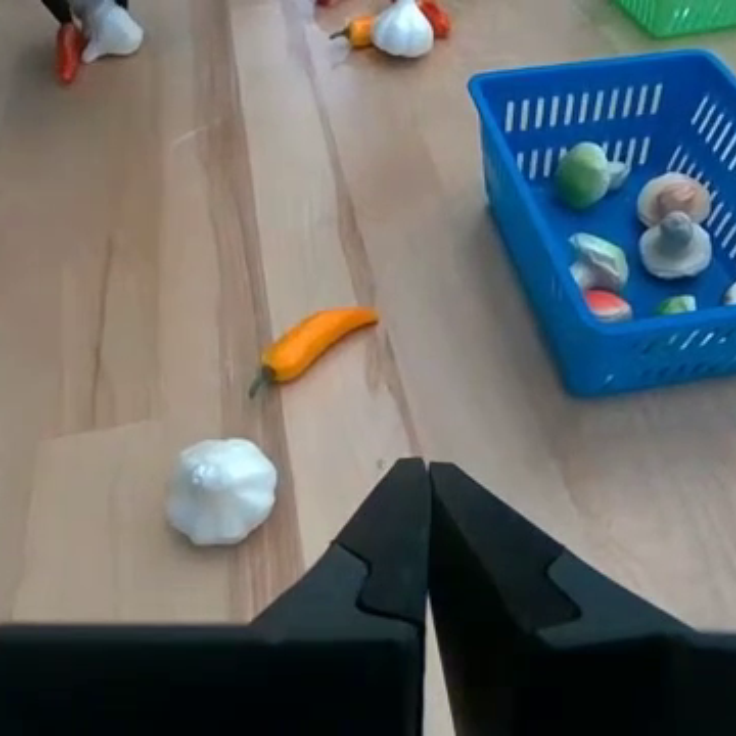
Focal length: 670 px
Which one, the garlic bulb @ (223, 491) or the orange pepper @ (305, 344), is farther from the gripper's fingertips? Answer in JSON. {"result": "orange pepper"}
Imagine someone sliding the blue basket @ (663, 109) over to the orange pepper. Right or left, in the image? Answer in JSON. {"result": "left"}
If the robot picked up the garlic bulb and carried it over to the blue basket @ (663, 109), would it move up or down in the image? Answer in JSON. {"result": "up"}
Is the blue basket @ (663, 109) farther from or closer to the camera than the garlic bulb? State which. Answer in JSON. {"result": "farther"}
